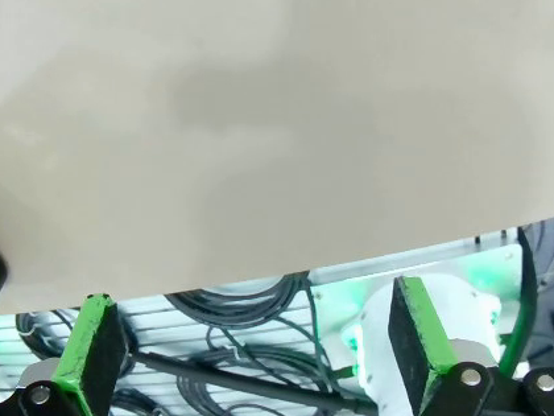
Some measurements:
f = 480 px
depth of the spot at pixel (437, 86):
243 millimetres
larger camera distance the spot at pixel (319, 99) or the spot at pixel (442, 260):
the spot at pixel (442, 260)
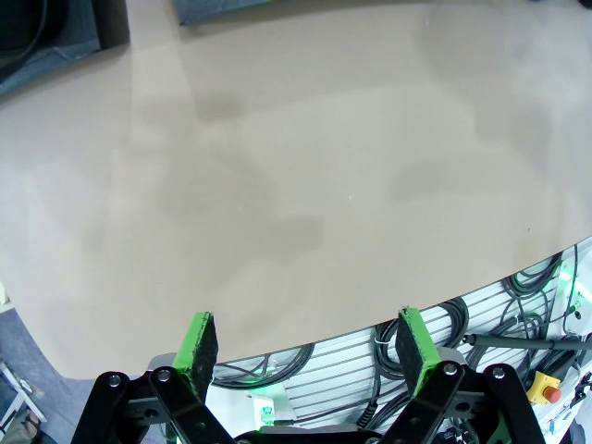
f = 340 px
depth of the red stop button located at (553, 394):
525 millimetres
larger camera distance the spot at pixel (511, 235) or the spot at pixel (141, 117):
the spot at pixel (511, 235)
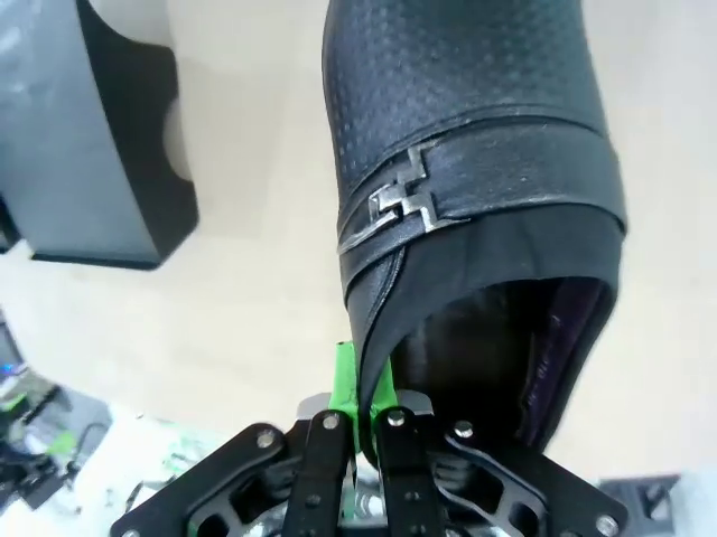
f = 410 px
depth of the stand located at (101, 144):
238 millimetres
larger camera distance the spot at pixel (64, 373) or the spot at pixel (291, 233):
the spot at pixel (64, 373)
